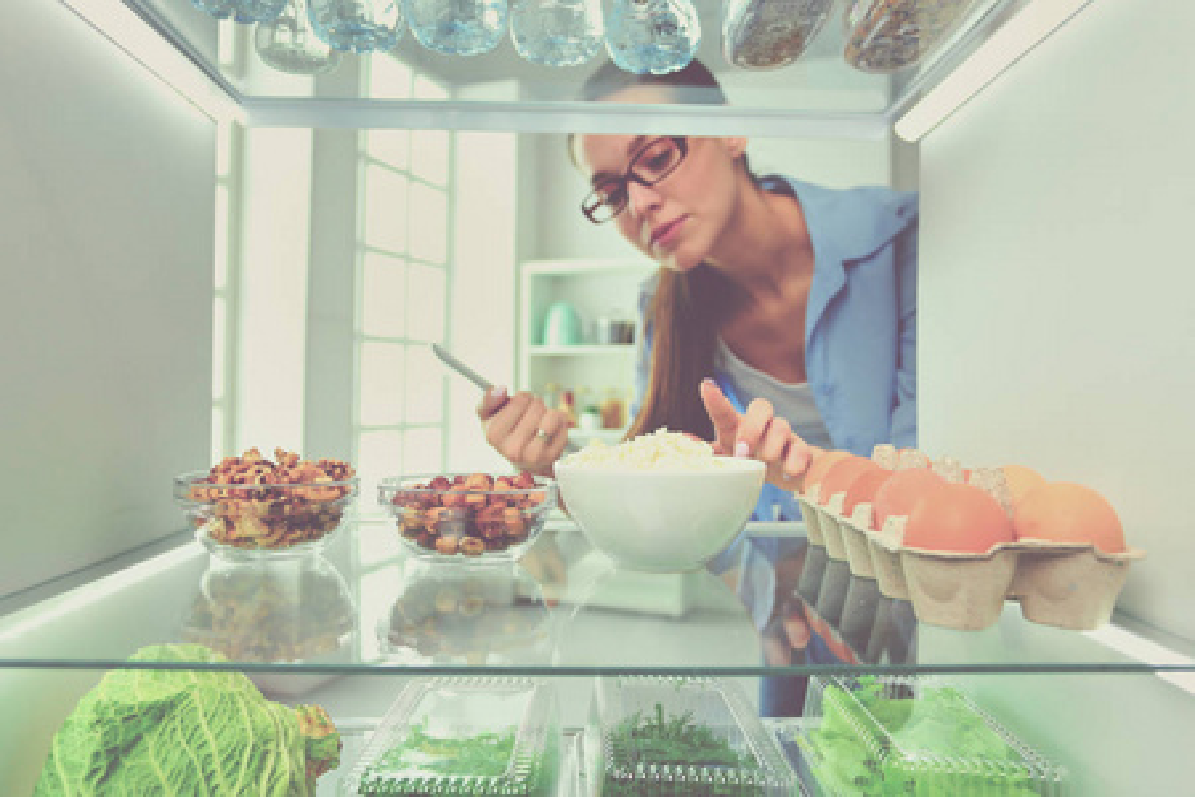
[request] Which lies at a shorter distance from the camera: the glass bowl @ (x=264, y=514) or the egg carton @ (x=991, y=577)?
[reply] The egg carton
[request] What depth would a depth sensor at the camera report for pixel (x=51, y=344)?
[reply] 55.8 centimeters
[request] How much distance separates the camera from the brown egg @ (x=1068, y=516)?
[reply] 48.0 centimeters
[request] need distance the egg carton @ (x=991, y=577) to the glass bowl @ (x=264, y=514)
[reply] 37.6 centimeters
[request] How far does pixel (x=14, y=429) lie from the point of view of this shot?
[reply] 52.7 centimeters
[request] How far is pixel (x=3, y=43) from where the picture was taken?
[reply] 52.1 centimeters
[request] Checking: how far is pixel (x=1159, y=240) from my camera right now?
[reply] 50.0 centimeters
